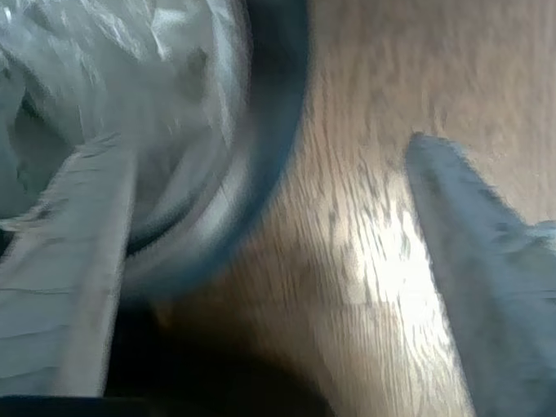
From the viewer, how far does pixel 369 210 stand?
0.552 m

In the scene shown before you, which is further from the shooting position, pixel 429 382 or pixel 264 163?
pixel 429 382

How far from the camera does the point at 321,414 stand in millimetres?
646

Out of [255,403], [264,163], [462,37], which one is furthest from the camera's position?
[255,403]

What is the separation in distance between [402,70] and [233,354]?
1.289 ft

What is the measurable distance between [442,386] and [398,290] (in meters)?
0.141

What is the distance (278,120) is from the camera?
172mm

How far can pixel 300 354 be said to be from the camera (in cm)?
64.8

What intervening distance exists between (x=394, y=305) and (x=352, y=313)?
48 mm

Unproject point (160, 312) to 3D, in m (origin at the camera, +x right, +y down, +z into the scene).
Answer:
(-0.143, 0.125, 0.631)

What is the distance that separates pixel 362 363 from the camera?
642 millimetres

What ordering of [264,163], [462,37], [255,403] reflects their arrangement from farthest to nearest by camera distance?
[255,403] → [462,37] → [264,163]

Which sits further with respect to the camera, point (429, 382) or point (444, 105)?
point (429, 382)

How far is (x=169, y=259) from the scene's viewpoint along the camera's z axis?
0.667ft

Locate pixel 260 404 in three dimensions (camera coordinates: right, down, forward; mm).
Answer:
(-21, 219, 601)

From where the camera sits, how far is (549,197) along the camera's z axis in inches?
20.68

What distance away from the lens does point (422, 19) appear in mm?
465

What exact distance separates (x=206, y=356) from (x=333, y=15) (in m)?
0.425

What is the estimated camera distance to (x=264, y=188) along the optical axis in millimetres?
186

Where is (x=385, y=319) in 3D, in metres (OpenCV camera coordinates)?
(0.118, 0.123, 0.609)

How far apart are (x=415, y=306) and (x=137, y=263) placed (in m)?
0.449

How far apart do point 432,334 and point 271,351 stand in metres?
0.187

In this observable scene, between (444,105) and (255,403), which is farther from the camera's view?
(255,403)
